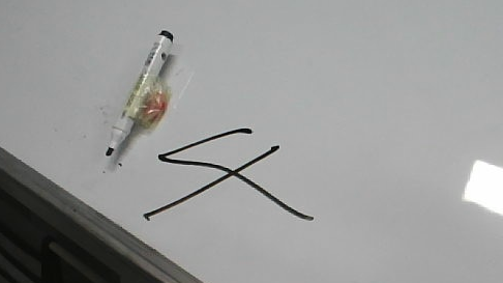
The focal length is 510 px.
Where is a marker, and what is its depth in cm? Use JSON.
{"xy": [156, 58], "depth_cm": 46.4}
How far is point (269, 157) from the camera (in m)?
0.41
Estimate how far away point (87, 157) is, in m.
0.48
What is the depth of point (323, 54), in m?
0.43
